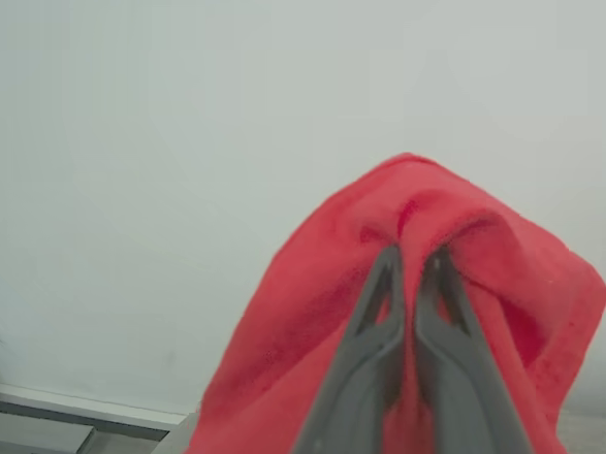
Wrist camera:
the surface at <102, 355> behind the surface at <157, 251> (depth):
16.0 cm
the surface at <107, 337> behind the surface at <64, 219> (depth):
10.7 cm
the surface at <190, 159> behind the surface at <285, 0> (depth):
11.6 cm
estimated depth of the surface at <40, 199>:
56.6 cm
